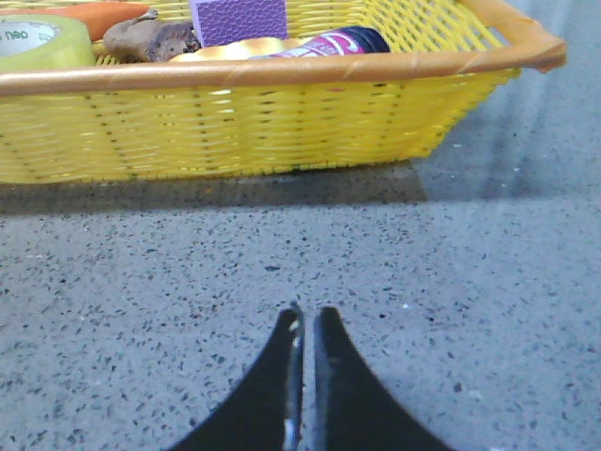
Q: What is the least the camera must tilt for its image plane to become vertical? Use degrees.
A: 40
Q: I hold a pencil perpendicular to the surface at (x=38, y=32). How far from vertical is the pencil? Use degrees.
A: 61
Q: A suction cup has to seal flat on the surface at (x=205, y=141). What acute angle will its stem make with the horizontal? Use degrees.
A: 26
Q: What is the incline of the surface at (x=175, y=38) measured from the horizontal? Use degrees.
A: 15
